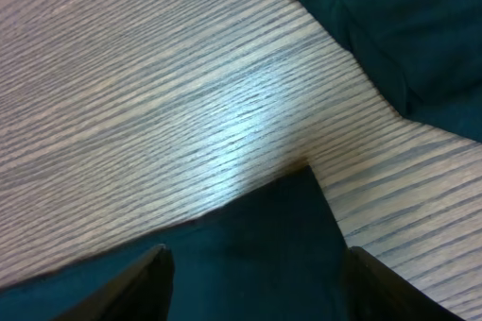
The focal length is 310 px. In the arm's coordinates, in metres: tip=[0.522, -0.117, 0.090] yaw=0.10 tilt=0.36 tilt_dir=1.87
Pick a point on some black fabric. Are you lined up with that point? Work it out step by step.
Black fabric: at (453, 42)
Where the gripper would land: (267, 195)
Offset right in the image: about 0.099 m
Offset up in the image: about 0.089 m
Image right, in the arm's axes = (cos(yaw), sin(yaw)) = (cos(0.10), sin(0.10)) = (0.995, 0.100)
Image up, in the arm's axes = (-sin(yaw), cos(yaw)) = (-0.100, 0.995)
Move = offset right * image right + offset up * image up = 0.099 * (0.995, 0.100) + 0.089 * (-0.100, 0.995) = (0.090, 0.098) m
Target = tip + move = (0.522, -0.117) + (0.090, 0.098) = (0.612, -0.019) m
Distance to move = sqrt(0.090^2 + 0.098^2) = 0.133 m
Lined up (within 0.02 m)? 0.133 >= 0.02, so no
